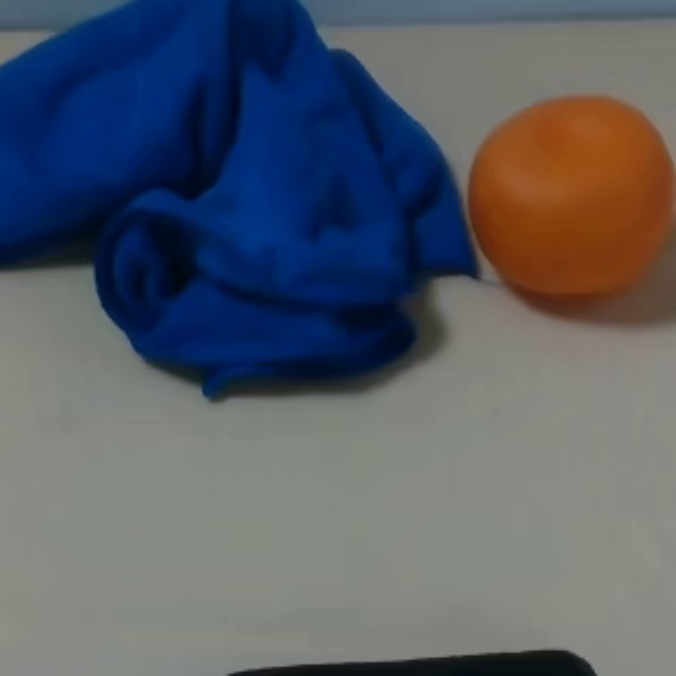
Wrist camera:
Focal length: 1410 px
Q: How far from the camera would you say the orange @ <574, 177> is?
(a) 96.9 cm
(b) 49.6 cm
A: b
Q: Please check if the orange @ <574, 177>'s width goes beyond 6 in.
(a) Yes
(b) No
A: b
